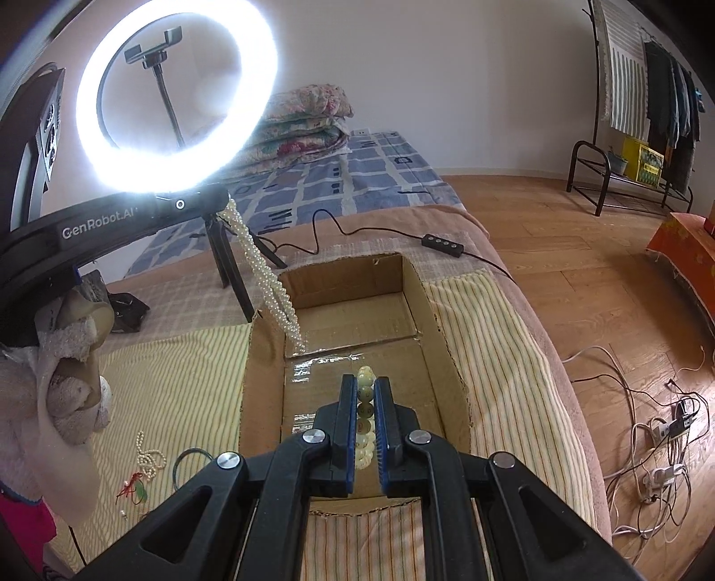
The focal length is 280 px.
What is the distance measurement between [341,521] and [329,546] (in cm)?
2.8

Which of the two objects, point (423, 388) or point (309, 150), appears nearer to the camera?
point (423, 388)

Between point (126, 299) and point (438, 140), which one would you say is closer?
point (126, 299)

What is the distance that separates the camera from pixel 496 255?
42.1 centimetres

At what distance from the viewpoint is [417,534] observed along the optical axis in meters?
0.168

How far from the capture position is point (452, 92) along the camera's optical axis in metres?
1.104

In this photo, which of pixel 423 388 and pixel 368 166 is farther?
pixel 368 166

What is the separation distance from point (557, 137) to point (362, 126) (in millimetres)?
1291

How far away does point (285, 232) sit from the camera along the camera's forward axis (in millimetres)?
535

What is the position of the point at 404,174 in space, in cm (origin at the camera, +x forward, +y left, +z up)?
(73.9, -13.2, 40.5)

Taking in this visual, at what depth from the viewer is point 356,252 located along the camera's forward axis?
0.443 metres

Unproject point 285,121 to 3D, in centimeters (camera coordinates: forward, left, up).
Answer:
(83.6, 28.5, 71.7)

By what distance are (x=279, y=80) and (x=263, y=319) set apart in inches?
57.87

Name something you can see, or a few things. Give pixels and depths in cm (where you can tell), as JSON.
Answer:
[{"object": "striped cloth", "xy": [178, 379], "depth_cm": 31.3}, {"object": "black ring", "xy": [189, 460]}, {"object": "red-green trinket", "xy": [138, 485]}, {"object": "pale green bead bracelet", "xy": [364, 411]}, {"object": "open cardboard box", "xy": [431, 337], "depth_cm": 26.0}, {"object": "small pearl strand", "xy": [148, 456]}]

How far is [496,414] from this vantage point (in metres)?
0.230

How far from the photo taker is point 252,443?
19.7 centimetres

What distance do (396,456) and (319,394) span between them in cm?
21.3

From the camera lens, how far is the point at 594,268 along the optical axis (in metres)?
0.787
